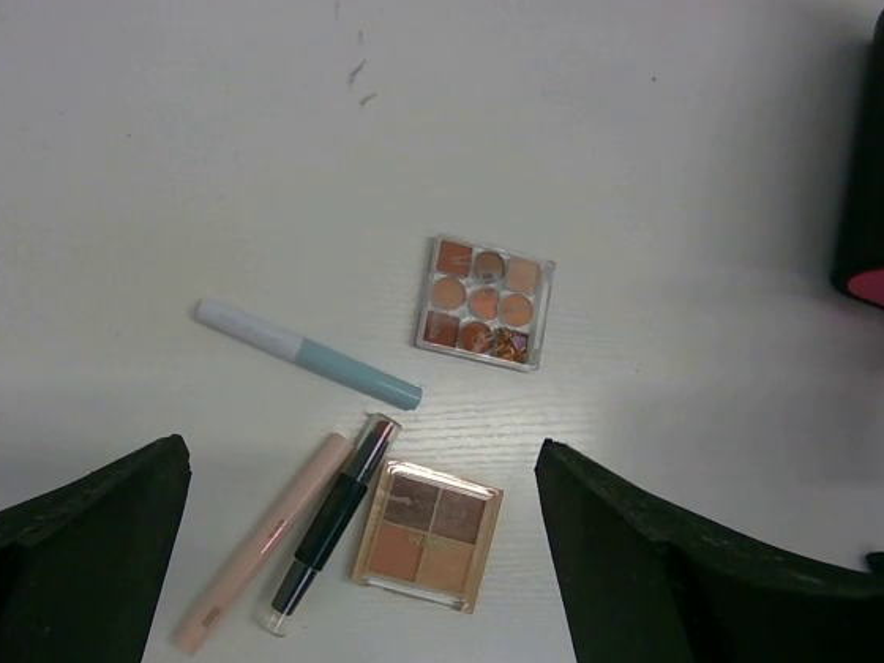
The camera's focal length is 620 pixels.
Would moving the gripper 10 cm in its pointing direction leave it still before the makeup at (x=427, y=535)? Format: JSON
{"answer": false}
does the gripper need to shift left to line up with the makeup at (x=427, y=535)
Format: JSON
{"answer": false}
